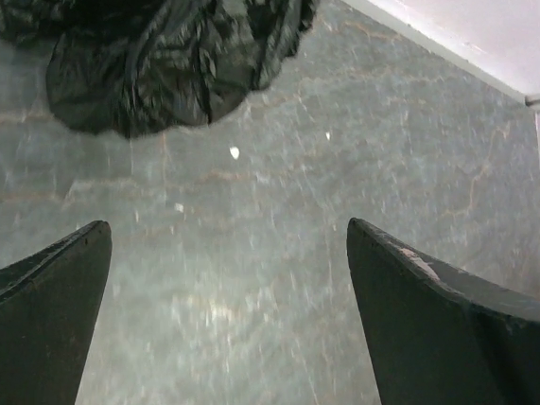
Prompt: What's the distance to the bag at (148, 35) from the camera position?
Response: About 15.3 cm.

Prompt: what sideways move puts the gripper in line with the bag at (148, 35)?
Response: It's 2.9 cm to the left.

